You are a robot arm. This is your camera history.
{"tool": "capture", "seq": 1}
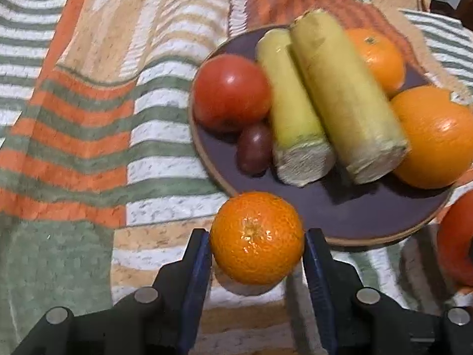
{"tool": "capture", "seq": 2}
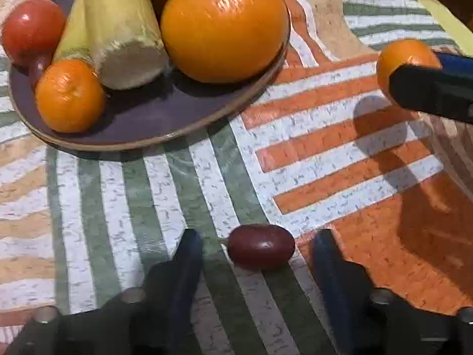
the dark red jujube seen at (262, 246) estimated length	3cm
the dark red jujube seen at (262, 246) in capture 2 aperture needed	2cm
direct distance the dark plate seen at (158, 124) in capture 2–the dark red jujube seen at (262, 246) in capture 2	8cm
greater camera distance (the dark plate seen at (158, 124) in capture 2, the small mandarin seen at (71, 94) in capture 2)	the dark plate
